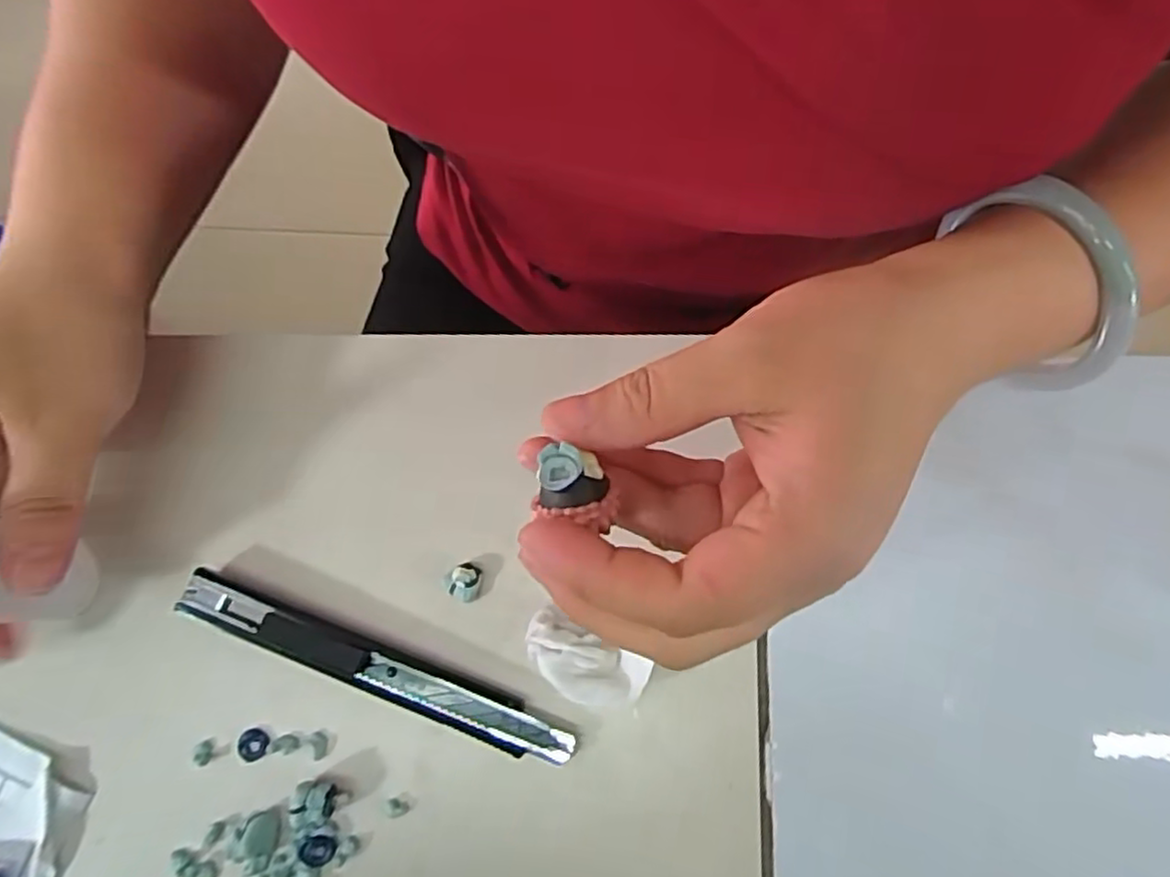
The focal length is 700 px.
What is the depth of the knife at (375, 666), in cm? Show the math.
Opposite edges: (187, 585), (575, 752)
Physical span across the view ≈ 13.4 cm
Span in pixels = √((575 - 187)² + (752 - 585)²) = 422 px
Depth = focal length · physical span / span in pixels = 700 · 13.4 / 422 = 22.2 cm
